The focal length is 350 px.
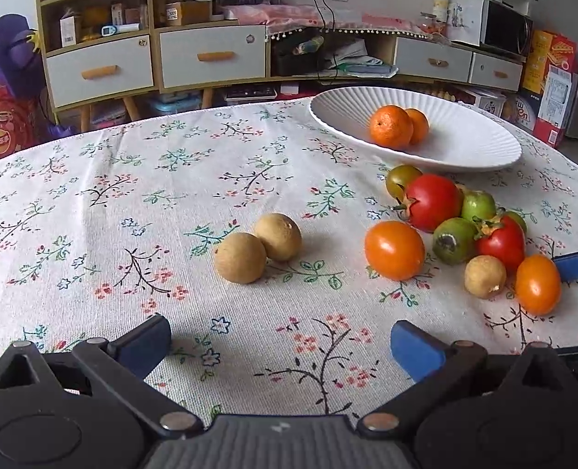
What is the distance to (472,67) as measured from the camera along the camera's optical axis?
136.5 cm

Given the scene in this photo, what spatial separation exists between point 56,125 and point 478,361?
1.341 metres

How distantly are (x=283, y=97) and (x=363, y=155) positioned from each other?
1014 millimetres

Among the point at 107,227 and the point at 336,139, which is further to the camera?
the point at 336,139

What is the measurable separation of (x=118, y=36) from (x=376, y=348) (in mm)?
1150

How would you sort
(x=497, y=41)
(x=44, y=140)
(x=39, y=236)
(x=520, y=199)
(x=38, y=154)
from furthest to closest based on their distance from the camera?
(x=497, y=41)
(x=44, y=140)
(x=38, y=154)
(x=520, y=199)
(x=39, y=236)

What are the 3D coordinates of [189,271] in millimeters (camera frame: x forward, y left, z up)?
(183, 55, -20)

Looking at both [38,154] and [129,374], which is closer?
[129,374]

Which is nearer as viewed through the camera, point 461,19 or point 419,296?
point 419,296

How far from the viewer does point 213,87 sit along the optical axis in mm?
1116

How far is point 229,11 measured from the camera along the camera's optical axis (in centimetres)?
101.6

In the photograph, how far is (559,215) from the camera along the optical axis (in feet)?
0.816

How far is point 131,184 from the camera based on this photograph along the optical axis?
0.842 feet

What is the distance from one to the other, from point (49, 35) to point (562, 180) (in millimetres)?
1352

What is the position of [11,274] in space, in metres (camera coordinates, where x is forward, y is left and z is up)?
(0.169, 0.180, -0.025)

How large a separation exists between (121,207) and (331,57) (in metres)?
1.212

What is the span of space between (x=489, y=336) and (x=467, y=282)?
35 mm

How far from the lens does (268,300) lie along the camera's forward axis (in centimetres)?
16.7

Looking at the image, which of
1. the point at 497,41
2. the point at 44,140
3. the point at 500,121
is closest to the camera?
the point at 500,121

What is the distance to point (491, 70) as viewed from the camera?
1.409m

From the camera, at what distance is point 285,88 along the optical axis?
1.217m

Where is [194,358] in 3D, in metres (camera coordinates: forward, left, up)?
(0.140, 0.041, -0.054)

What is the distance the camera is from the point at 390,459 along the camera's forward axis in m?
0.048
